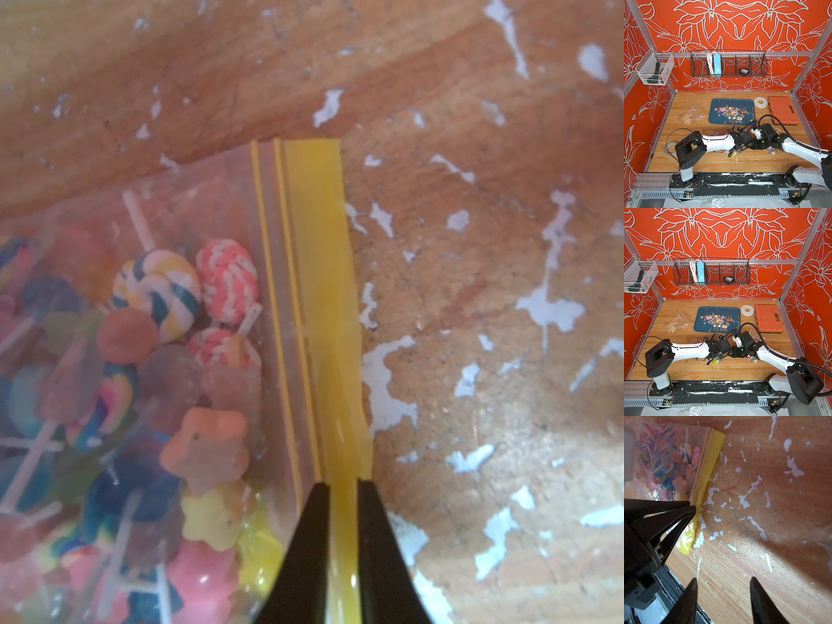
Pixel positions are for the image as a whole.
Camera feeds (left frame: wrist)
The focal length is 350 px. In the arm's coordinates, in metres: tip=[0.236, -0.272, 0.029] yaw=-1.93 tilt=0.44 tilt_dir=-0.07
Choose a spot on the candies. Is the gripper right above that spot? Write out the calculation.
Candies: at (157, 295)
Spot straight below the gripper: (342, 479)
Gap right in the picture: about -0.054 m
Gap up in the picture: about 0.052 m
Picture right, in the arm's axes = (cos(yaw), sin(yaw)) = (cos(-1.93), sin(-1.93)) = (-0.352, -0.936)
Picture up, in the arm's axes = (-sin(yaw), cos(yaw)) = (0.936, -0.352)
Move = gap right * picture right + gap up * picture up = -0.054 * (-0.352, -0.936) + 0.052 * (0.936, -0.352) = (0.068, 0.032) m
Goal = tip + move = (0.236, -0.272) + (0.068, 0.032) = (0.304, -0.240) m
Length of the move = sqrt(0.068^2 + 0.032^2) = 0.075 m
Lined up (within 0.02 m)? 0.075 >= 0.02, so no
